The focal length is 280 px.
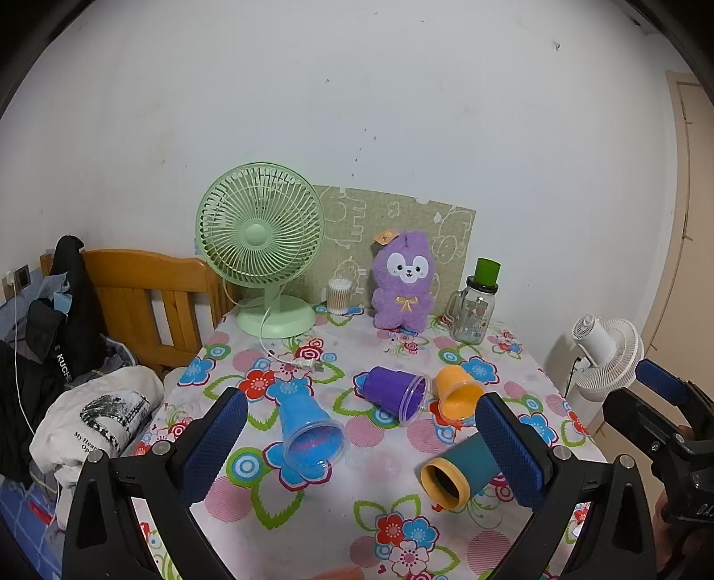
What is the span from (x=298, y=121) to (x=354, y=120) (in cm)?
12.2

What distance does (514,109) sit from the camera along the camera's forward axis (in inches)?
18.47

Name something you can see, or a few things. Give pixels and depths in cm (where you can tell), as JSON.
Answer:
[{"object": "green fan", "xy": [263, 250], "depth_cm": 40.5}, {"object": "flowered tablecloth", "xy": [393, 549]}, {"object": "green cap", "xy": [487, 273], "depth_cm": 52.2}, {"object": "orange cup", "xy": [458, 393]}, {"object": "purple cup", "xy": [395, 393], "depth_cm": 34.5}, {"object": "purple plush toy", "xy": [404, 286], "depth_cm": 56.7}]

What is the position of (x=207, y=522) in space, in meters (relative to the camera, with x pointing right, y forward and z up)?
(-0.158, 0.189, -0.220)

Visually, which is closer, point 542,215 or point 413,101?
point 413,101

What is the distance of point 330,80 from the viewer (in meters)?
0.444

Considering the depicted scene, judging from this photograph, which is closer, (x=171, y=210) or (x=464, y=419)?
(x=464, y=419)

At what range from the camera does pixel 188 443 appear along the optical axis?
67 mm

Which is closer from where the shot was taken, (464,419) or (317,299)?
(464,419)

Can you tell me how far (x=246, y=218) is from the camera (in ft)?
1.244

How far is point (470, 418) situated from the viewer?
381mm

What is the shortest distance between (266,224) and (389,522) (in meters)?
0.429

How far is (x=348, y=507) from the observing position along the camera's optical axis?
24.3 centimetres

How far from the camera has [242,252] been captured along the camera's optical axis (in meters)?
0.397

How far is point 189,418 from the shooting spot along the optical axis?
0.309 m

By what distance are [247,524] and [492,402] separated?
271mm

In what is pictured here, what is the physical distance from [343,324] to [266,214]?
0.304 metres

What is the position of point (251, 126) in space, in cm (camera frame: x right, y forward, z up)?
(-24.4, 48.0, 41.7)
